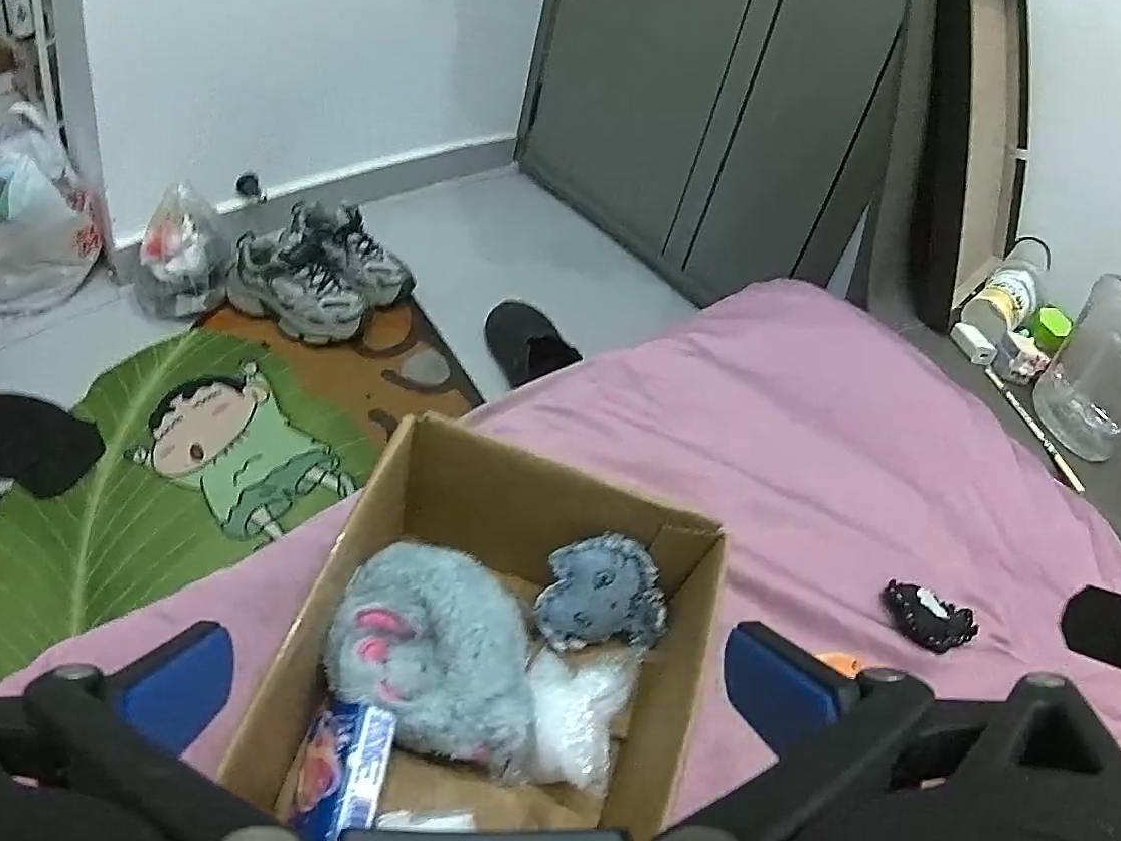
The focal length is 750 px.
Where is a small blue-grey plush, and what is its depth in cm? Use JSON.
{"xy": [601, 589], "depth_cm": 33.4}
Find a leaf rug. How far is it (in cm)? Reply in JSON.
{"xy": [108, 512], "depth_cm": 87.0}
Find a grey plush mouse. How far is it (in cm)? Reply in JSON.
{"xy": [430, 643], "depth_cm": 29.7}
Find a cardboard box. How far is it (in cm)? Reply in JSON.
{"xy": [490, 493], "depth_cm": 34.6}
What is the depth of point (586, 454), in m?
0.45
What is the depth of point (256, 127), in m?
1.14
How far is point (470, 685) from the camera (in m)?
0.28
